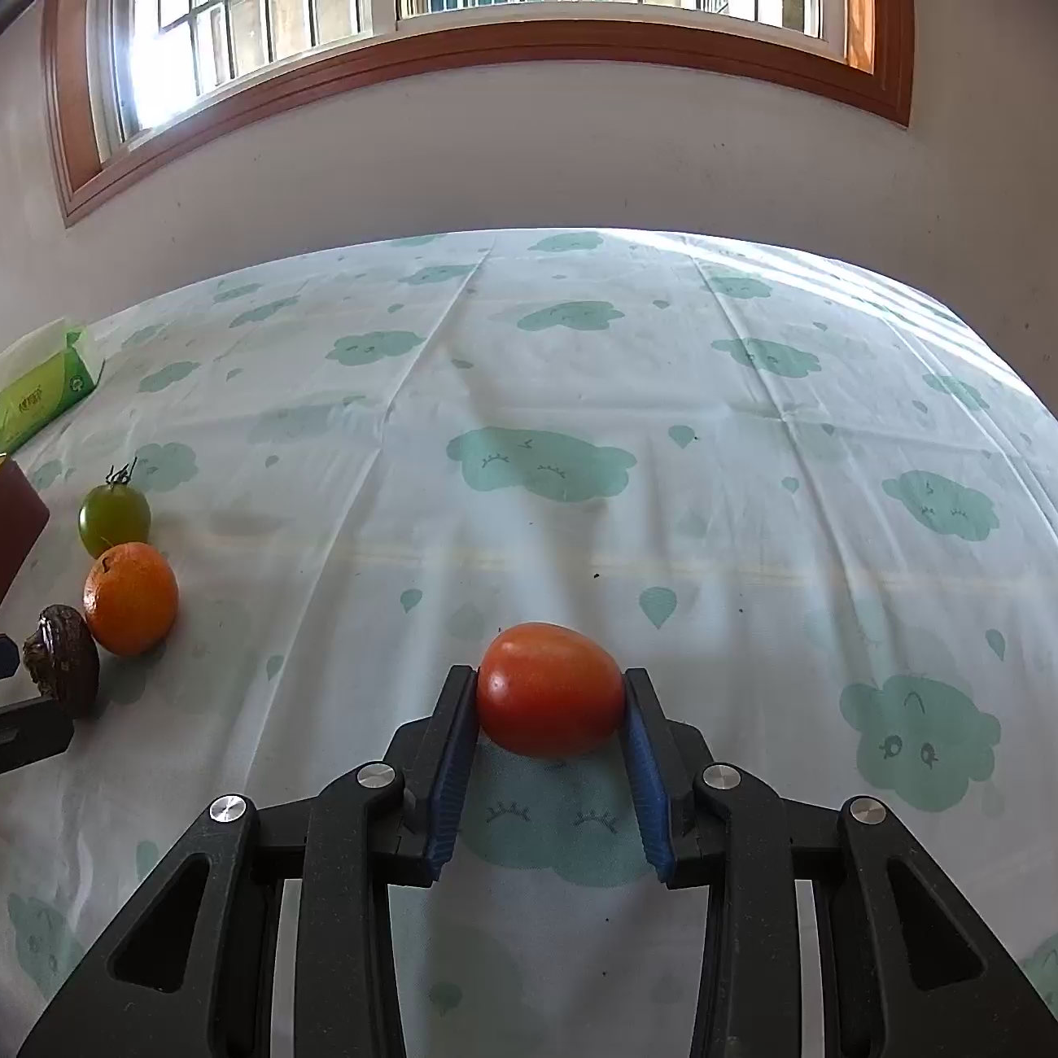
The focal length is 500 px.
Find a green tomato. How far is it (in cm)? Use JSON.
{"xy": [116, 512], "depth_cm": 14.9}
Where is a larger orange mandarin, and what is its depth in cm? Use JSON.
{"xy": [129, 592], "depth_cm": 12.1}
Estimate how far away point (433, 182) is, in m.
0.56
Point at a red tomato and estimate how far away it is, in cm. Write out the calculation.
Location: (550, 692)
Endpoints: (477, 684), (623, 697)
Apparent size = √((623 − 477)² + (697 − 684)²) = 147 px
True size ≈ 3.2 cm
Distance from the camera = focal length × true size / apparent size = 500 × 3.2 / 147 = 10.9 cm
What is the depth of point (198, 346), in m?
0.31
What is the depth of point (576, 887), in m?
0.10
